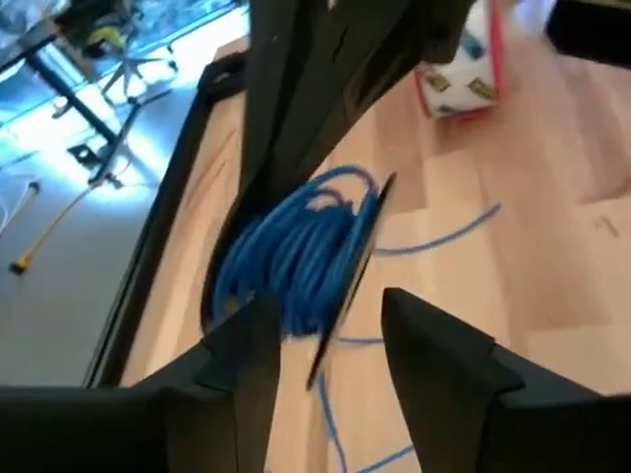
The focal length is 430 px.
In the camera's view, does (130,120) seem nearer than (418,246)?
No

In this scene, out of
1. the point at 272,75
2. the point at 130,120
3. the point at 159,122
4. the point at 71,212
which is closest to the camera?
the point at 272,75

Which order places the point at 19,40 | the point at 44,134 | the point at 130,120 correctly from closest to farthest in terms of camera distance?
the point at 19,40, the point at 130,120, the point at 44,134

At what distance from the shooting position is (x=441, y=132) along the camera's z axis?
37.4cm

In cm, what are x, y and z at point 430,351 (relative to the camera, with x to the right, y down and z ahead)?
(2.0, 2.0, 7.7)

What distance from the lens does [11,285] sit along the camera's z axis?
7.240ft

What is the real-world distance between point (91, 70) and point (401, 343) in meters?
3.420

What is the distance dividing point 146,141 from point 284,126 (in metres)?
2.743

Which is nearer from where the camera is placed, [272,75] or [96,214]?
[272,75]

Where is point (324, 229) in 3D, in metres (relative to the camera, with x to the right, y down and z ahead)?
(0.002, -0.002, 0.118)

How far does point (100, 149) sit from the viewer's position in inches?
106.51

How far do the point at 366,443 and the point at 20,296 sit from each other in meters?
2.434

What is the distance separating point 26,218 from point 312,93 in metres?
3.173

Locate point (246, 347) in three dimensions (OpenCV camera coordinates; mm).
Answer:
(-12, 19, 72)

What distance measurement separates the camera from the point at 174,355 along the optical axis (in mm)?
349

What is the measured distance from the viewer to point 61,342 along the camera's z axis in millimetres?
1722

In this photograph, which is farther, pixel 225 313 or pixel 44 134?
pixel 44 134

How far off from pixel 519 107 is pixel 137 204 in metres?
2.112

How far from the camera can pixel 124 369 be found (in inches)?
14.25

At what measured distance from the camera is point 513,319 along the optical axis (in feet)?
0.844

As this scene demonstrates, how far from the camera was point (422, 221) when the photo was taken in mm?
326

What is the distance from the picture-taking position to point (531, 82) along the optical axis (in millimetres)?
363

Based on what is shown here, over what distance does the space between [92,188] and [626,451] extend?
2.854 m
